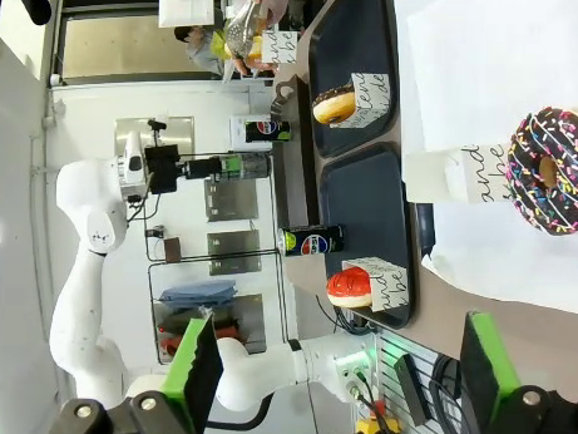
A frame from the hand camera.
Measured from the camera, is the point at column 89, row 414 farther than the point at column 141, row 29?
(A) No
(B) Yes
A
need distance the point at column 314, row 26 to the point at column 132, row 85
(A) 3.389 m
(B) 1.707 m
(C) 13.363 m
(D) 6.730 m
A
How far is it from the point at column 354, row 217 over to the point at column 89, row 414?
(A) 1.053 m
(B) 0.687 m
B
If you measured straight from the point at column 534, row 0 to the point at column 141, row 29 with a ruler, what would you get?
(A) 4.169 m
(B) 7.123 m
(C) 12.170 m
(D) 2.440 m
A
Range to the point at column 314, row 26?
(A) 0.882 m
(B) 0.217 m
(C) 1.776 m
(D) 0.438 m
A
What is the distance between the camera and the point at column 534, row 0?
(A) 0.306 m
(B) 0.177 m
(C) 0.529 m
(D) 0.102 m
A
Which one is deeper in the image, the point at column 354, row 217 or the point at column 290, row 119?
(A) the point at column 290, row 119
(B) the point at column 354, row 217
A
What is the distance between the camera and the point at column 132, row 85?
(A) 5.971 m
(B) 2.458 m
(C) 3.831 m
C
